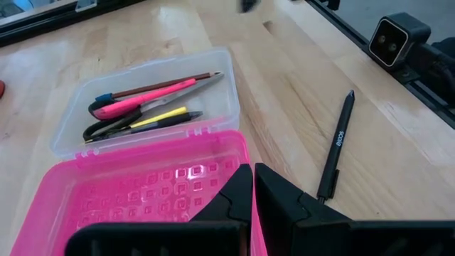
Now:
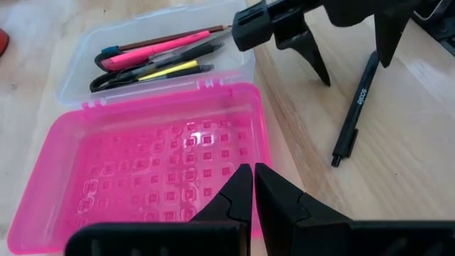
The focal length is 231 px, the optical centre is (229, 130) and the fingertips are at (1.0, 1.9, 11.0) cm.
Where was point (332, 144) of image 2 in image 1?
[316, 186]
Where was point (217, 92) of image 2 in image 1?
[206, 139]
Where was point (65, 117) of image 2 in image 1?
[58, 167]
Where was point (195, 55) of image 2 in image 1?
[184, 102]
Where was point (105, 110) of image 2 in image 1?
[98, 159]
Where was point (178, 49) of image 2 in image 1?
[168, 96]
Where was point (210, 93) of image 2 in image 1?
[198, 140]
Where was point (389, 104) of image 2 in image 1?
[365, 144]
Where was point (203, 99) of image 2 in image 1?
[192, 146]
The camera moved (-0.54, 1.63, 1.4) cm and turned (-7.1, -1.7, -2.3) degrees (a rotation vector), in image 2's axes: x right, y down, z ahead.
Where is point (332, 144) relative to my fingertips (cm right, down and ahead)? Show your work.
Match in image 1: (316, 186)
Lens distortion: small
Without the rotation = (316, 186) rotated by (7.1, 1.7, 2.3) degrees = (320, 160)
Parallax in y = 160 - 144 = 16 px
Pixels from centre = 160 - 130 = 30 px
Depth = (focal length × move down - pixels from centre × move ahead) / parallax = (231 × 1.63 - 30 × 1.4) / 16 = (376.53 - 42) / 16 = 334.53 / 16 = 20.9 cm
Right of the camera = (x - centre x) × depth / focal length = (332 - 229) × 20.9 / 231 = 9.3 cm
Down from the camera = (y - centre y) × depth / focal length = (144 - 130) × 20.9 / 231 = 1.3 cm
From the fingertips = (right, down, depth) - fingertips = (9.3, 1.3, 20.9) - (1.0, 1.9, 11.0) = (8.3, -0.6, 9.9) cm
Is that point where the fingertips would close? no
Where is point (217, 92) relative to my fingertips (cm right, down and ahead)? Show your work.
Match in image 1: (206, 139)
Lens distortion: small
Without the rotation = (206, 139) rotated by (7.1, 1.7, 2.3) degrees = (213, 110)
Parallax in y = 110 - 92 = 18 px
Pixels from centre = 110 - 130 = -20 px
Depth = (focal length × move down - pixels from centre × move ahead) / parallax = (231 × 1.63 - (-20) × 1.4) / 18 = (376.53 - (-28)) / 18 = 404.53 / 18 = 22.5 cm
Right of the camera = (x - centre x) × depth / focal length = (217 - 229) × 22.5 / 231 = -1.2 cm
Down from the camera = (y - centre y) × depth / focal length = (92 - 130) × 22.5 / 231 = -3.7 cm
From the fingertips = (right, down, depth) - fingertips = (-1.2, -3.7, 22.5) - (1.0, 1.9, 11.0) = (-2.2, -5.6, 11.5) cm
Is that point where the fingertips would close? no
